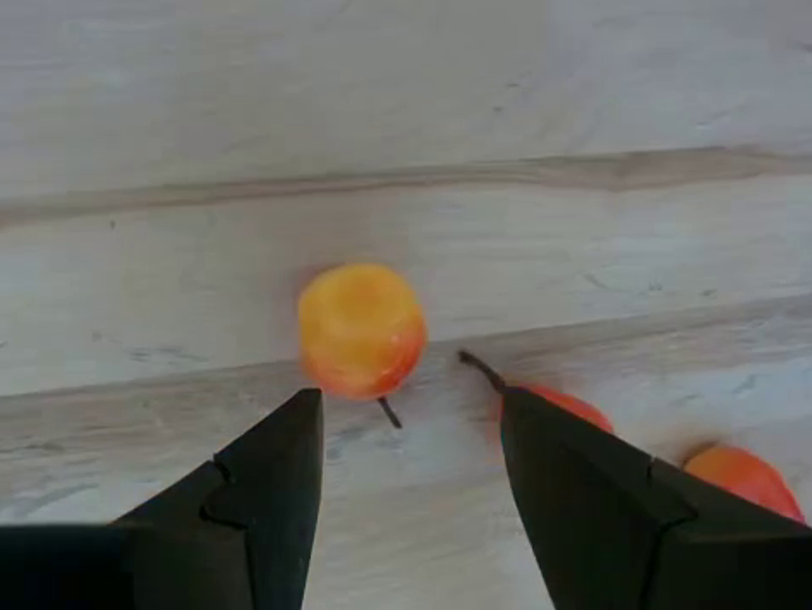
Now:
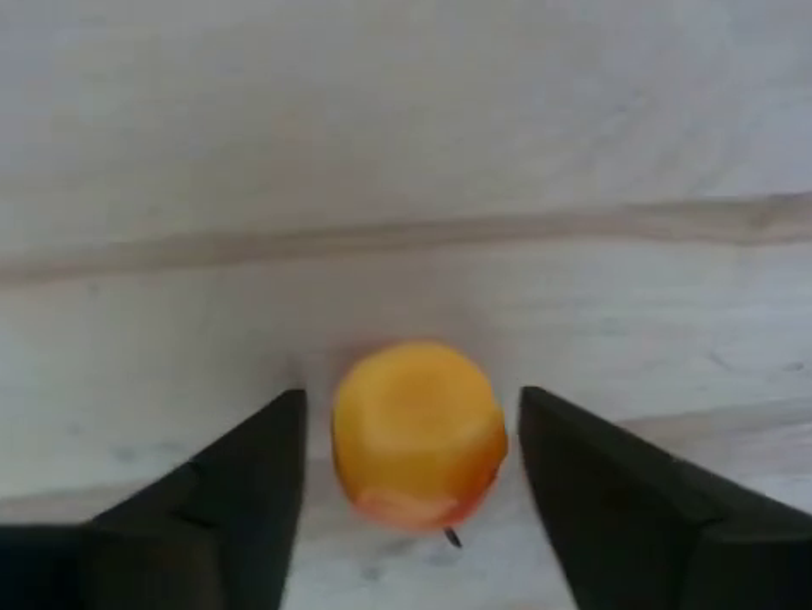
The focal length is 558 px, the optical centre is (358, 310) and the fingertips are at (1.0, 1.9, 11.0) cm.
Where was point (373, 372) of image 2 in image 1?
[329, 283]
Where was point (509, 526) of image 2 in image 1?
[440, 417]
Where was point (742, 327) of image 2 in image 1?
[613, 256]
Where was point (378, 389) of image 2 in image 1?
[332, 296]
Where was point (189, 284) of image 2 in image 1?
[185, 219]
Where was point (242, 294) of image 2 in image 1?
[226, 227]
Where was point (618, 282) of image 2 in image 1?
[515, 219]
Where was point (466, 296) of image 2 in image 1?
[396, 228]
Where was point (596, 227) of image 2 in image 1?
[496, 176]
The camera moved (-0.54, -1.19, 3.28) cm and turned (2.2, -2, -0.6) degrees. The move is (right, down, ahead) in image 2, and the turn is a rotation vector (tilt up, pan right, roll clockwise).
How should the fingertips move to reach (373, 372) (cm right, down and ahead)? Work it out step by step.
Match in image 1: (329, 283)
Lens distortion: small
Corrected for the turn = (329, 283) rotated by (-2.2, 2, 0.6) degrees = (349, 304)
Parallax in y = 304 - 372 = -68 px
Pixels from centre = 304 - 310 = -6 px
Depth = (focal length * move down - pixels from centre * move ahead) / parallax = (558 * (-1.19) - (-6) * 3.28) / (-68) = (-664.02 - (-19.68)) / (-68) = -644.34 / (-68) = 9.5 cm
Right of the camera = (x - centre x) * depth / focal length = (373 - 358) * 9.5 / 558 = 0.3 cm
Down from the camera = (y - centre y) * depth / focal length = (372 - 310) * 9.5 / 558 = 1.1 cm
Offset = (right, down, depth) - fingertips = (0.3, 1.1, 9.5) - (1.0, 1.9, 11.0) = (-0.7, -0.8, -1.5) cm
If I closed now, would that point be between the fingertips? maybe
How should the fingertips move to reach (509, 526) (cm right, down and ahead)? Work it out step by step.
Match in image 1: (440, 417)
Lens distortion: small
Corrected for the turn = (440, 417) rotated by (-2.2, 2, 0.6) degrees = (460, 441)
Parallax in y = 441 - 526 = -85 px
Pixels from centre = 441 - 310 = 131 px
Depth = (focal length * move down - pixels from centre * move ahead) / parallax = (558 * (-1.19) - 131 * 3.28) / (-85) = (-664.02 - 429.68) / (-85) = -1093.7 / (-85) = 12.9 cm
Right of the camera = (x - centre x) * depth / focal length = (509 - 358) * 12.9 / 558 = 3.5 cm
Down from the camera = (y - centre y) * depth / focal length = (526 - 310) * 12.9 / 558 = 5.0 cm
Offset = (right, down, depth) - fingertips = (3.5, 5.0, 12.9) - (1.0, 1.9, 11.0) = (2.5, 3.1, 1.9) cm
If I closed now, would that point be between the fingertips? no
